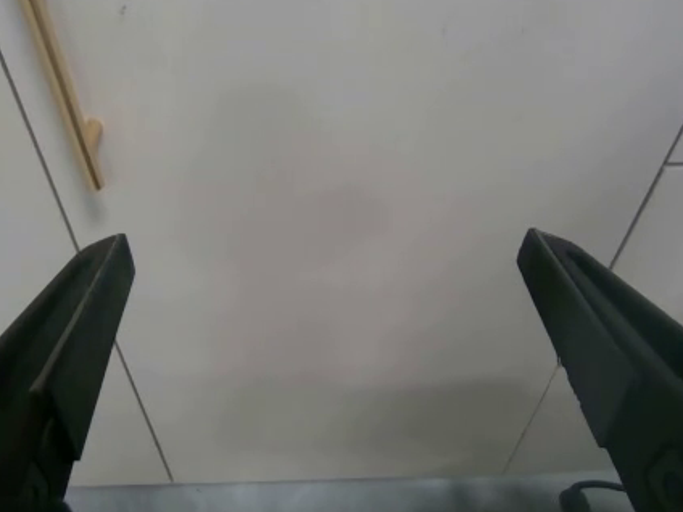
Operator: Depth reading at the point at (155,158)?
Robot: Around 30.9cm.
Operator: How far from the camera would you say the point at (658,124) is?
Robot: It's 32.7cm away.
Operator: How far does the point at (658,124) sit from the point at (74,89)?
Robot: Approximately 33.4cm.
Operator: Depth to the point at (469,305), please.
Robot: That's 43.8cm.
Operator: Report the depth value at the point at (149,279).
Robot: Estimated at 39.1cm.
